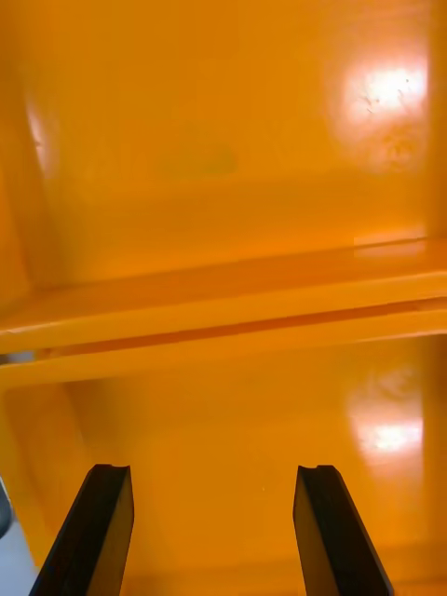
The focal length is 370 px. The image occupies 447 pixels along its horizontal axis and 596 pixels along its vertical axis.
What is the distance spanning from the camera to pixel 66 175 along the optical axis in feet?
0.760

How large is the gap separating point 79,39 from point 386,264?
8.70 inches

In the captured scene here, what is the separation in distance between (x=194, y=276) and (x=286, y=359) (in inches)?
3.69

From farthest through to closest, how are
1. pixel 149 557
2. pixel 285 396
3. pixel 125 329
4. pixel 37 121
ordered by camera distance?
pixel 149 557 > pixel 285 396 > pixel 37 121 > pixel 125 329

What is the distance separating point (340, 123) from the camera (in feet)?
0.738

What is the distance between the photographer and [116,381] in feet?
0.897

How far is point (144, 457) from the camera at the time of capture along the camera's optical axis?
29.2cm

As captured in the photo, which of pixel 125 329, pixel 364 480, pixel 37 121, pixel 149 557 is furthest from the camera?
pixel 149 557

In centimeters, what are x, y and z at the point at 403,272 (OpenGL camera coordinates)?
(10.1, 1.4, -19.6)

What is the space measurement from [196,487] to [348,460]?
0.126m

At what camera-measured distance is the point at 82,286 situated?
25.0cm

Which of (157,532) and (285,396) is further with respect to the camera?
(157,532)

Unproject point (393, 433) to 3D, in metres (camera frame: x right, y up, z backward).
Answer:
(0.141, -0.108, -0.289)

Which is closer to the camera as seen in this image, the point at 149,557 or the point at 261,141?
the point at 261,141

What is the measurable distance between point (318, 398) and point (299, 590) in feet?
0.664

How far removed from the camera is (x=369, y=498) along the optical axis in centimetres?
30.7

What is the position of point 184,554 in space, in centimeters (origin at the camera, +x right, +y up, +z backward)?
(-2.7, -22.8, -32.2)

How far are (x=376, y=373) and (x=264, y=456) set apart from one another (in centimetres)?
11.0

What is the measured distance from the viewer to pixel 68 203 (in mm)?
237

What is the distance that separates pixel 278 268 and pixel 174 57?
0.140m

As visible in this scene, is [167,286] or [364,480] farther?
[364,480]

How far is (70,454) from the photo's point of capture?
271 millimetres

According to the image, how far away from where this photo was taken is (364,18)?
0.209 meters
